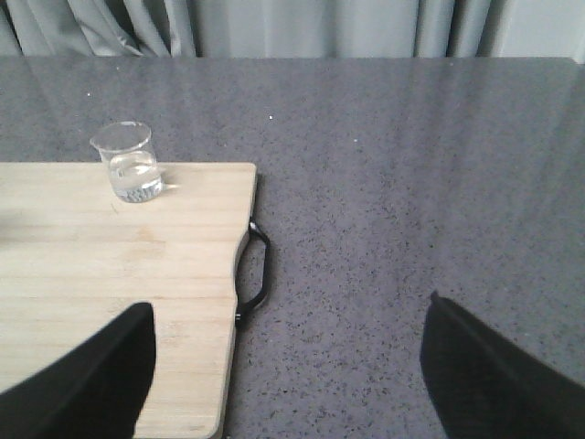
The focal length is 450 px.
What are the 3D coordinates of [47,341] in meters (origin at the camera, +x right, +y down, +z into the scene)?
(-0.170, 0.090, 0.309)

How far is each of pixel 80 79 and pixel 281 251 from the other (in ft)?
1.527

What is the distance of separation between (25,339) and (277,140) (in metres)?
0.325

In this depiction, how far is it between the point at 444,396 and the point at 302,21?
0.667 metres

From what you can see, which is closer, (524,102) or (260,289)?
(260,289)

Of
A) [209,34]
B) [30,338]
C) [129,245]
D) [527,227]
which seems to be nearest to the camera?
[30,338]

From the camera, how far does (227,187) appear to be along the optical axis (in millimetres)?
436

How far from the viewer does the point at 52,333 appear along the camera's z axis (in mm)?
314

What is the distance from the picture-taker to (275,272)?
377mm

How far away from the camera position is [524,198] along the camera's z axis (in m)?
0.445

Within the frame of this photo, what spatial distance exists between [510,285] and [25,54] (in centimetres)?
79.1

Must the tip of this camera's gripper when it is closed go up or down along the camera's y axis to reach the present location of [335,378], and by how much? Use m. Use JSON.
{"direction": "down", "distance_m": 0.082}

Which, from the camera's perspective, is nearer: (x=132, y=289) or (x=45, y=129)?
(x=132, y=289)

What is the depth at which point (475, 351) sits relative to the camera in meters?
0.088

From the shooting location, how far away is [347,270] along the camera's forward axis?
378mm

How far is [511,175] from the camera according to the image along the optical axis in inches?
18.60

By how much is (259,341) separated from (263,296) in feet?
0.115

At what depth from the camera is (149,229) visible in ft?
1.289

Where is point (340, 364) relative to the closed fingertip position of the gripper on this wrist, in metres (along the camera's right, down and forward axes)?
(0.030, 0.076, 0.196)

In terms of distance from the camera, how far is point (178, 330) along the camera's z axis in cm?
31.4

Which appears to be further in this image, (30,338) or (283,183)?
(283,183)

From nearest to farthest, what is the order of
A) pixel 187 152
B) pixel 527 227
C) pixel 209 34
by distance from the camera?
pixel 527 227, pixel 187 152, pixel 209 34

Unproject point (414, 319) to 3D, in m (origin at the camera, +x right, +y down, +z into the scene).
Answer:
(0.090, 0.083, 0.340)

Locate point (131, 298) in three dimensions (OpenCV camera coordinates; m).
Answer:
(-0.123, 0.066, 0.336)

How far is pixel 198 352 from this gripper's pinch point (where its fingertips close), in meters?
0.205

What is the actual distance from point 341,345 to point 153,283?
0.493 ft

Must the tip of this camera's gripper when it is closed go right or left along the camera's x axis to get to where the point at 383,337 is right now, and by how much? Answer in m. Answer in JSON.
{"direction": "right", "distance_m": 0.063}
